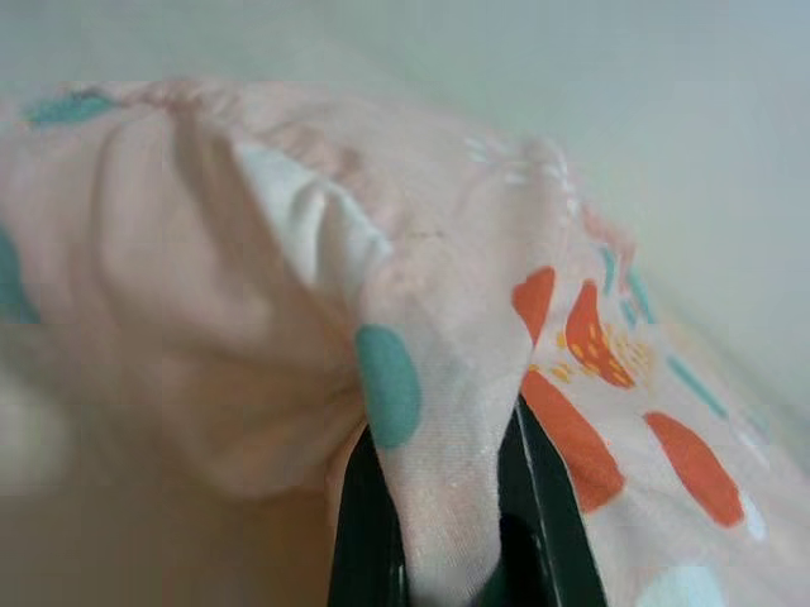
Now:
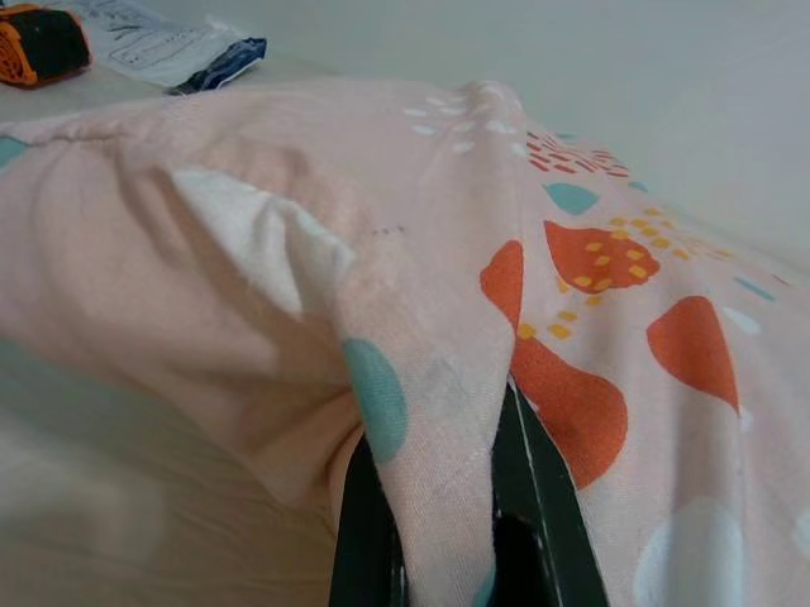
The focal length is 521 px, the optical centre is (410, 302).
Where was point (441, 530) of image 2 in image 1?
moved
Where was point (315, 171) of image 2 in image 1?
moved
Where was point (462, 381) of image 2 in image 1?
moved
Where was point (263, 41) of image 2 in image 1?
out of view
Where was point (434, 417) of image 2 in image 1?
moved
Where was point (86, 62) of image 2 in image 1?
out of view
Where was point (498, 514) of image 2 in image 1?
on the gripper
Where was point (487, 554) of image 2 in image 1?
on the gripper
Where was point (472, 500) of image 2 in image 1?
moved
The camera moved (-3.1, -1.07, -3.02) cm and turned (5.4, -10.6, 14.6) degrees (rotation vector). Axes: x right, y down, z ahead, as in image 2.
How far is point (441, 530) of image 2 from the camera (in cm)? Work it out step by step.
Same point in image 1: it moved, so can't triangulate
Depth ~ 6.1 cm
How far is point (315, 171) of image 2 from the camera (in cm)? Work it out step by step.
Same point in image 1: it moved, so can't triangulate
Depth ~ 11.6 cm
